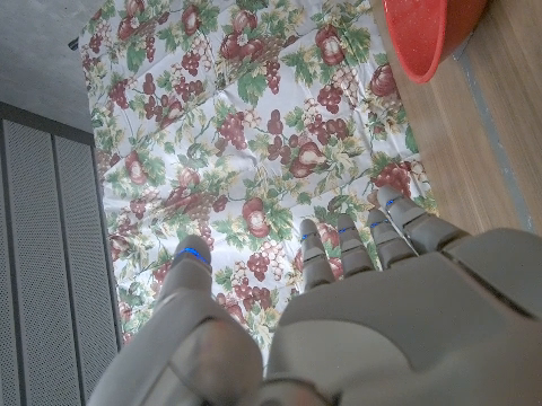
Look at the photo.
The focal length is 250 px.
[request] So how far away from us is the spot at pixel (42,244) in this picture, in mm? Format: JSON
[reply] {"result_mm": 1225}
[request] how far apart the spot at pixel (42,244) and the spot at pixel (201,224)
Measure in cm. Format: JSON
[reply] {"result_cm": 104.8}
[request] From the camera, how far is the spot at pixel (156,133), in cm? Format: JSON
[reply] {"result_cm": 74.1}
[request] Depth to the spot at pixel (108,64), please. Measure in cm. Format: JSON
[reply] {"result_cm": 86.1}
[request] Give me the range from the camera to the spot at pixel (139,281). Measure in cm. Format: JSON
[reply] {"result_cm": 71.6}
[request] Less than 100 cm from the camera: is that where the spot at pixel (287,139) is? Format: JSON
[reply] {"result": true}
